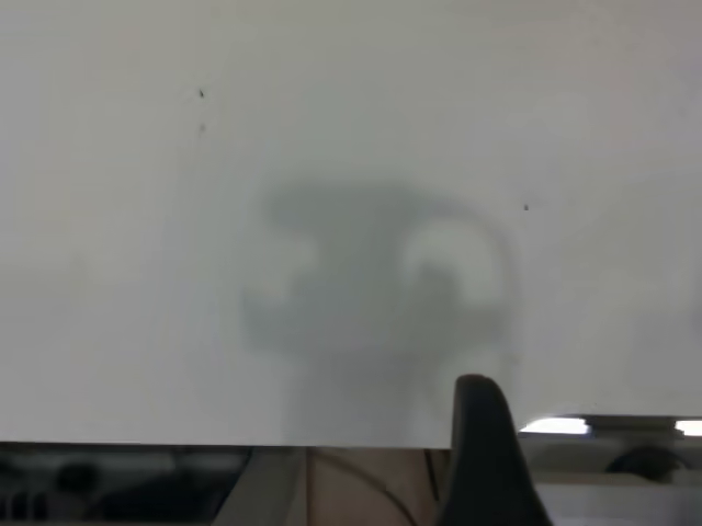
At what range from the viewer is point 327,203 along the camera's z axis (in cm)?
37.3

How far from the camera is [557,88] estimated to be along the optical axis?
13.96 inches

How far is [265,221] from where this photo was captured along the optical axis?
1.241 ft

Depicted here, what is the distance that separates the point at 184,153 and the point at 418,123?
0.134 meters

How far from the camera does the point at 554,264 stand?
35.5cm

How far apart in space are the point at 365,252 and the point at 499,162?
8.6cm

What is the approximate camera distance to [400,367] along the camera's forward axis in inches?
14.39

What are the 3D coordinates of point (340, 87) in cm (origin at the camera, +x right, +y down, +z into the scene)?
(-1.0, -10.2, 37.2)

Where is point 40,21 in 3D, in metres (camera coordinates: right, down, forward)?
(-0.186, -0.146, 0.396)

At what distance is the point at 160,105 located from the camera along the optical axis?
1.268 feet

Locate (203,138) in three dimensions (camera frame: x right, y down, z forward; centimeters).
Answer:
(-8.8, -7.6, 38.3)

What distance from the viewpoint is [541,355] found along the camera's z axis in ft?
1.164

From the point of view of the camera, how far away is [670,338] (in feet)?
1.134

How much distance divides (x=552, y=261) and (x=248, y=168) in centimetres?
17.4

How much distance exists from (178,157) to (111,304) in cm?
9.3

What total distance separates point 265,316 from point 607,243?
0.614 ft

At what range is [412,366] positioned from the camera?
364mm

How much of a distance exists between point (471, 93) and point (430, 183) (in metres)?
0.052
